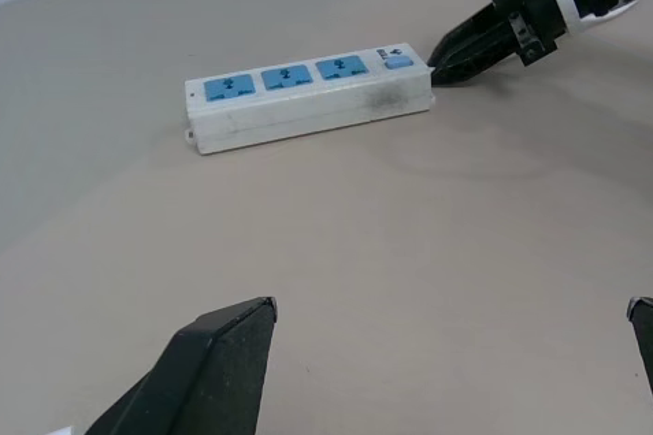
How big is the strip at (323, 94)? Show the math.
True size ≈ 16.8 cm
Edges: (187, 119), (430, 75)
Size in pixels = √((430 − 187)² + (119 − 75)²) = 247 px
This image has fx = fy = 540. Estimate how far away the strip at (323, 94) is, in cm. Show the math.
Depth = focal length × true size ÷ size in pixels = 540 × 16.8 ÷ 247 = 36.7 cm
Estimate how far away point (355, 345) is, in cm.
25.3
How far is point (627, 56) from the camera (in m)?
0.455
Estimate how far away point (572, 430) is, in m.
0.223
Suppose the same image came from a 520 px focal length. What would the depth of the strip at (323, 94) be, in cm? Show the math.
Depth = focal length × true size ÷ size in pixels = 520 × 16.8 ÷ 247 = 35.4 cm
